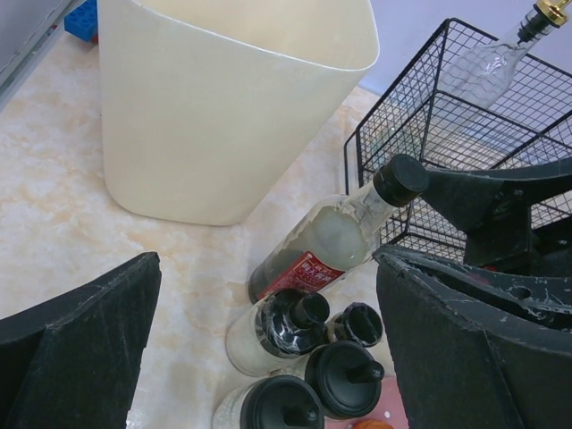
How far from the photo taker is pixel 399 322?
124 millimetres

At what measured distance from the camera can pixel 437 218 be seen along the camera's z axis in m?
0.607

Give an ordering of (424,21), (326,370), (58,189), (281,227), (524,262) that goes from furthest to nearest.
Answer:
(424,21), (281,227), (58,189), (326,370), (524,262)

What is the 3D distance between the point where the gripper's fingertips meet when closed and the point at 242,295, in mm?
301

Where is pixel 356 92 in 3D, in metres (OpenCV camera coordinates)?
(0.129, -0.227, 0.724)

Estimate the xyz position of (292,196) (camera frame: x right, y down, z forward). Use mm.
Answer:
(9, -26, 541)

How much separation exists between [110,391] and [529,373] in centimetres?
9.8

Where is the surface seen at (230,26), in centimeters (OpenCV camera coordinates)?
(-6.3, -21.2, 43.1)

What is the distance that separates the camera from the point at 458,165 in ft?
2.380

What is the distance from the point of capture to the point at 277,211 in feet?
1.695

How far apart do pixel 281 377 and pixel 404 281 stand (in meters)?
0.211

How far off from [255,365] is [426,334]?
0.941ft

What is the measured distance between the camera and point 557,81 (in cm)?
70.8

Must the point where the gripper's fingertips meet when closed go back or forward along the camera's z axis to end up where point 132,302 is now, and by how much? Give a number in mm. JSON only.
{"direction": "back", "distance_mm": 31}

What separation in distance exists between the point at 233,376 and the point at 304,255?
0.161 meters

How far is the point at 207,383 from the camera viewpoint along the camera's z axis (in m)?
0.377

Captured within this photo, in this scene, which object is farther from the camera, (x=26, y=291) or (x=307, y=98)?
(x=26, y=291)

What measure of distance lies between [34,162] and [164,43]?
0.281 metres

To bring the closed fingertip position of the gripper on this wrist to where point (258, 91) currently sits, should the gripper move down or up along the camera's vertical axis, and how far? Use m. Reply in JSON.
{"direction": "up", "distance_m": 0.103}

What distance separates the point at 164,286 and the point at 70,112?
0.827ft

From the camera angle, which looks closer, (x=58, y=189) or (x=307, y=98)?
(x=307, y=98)

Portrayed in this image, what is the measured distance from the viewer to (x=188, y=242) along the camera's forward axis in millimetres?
442

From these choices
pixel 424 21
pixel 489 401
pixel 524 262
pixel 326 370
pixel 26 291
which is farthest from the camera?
pixel 424 21

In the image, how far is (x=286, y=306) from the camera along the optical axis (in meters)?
0.324

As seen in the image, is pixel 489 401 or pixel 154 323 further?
pixel 154 323

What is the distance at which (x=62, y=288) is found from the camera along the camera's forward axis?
364 mm

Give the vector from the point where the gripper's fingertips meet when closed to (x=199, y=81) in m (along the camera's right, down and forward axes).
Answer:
(-0.049, -0.107, 0.104)
